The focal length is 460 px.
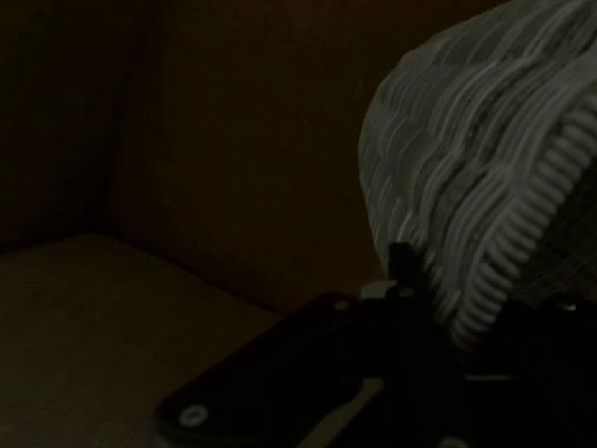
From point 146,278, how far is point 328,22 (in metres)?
0.38

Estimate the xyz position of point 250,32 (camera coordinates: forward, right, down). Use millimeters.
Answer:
(538, -55, -223)

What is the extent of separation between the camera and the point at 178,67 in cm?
58.4

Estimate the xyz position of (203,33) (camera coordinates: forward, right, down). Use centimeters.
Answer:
(56.2, -11.3, -22.9)

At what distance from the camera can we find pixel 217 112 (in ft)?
1.90

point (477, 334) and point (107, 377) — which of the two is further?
point (107, 377)

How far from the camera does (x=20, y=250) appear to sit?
0.59 meters

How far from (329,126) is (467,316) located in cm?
43.5

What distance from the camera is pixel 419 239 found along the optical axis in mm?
146

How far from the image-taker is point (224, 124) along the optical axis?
0.58m

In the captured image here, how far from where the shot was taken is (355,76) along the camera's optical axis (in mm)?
502

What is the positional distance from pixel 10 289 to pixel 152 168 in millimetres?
219

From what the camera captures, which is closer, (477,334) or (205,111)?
(477,334)

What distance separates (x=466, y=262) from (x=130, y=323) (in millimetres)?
473

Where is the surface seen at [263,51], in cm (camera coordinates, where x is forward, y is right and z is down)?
(53.7, -4.0, -20.1)

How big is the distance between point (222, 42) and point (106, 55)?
145mm

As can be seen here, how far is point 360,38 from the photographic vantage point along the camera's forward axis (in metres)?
0.49

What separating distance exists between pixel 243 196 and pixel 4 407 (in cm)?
32.0

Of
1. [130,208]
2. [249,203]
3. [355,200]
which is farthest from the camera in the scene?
[130,208]

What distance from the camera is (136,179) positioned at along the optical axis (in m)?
0.65

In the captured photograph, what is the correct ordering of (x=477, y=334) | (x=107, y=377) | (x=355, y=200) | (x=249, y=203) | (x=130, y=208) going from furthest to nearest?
(x=130, y=208), (x=249, y=203), (x=355, y=200), (x=107, y=377), (x=477, y=334)

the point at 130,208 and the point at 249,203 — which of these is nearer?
the point at 249,203

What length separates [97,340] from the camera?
48.9cm
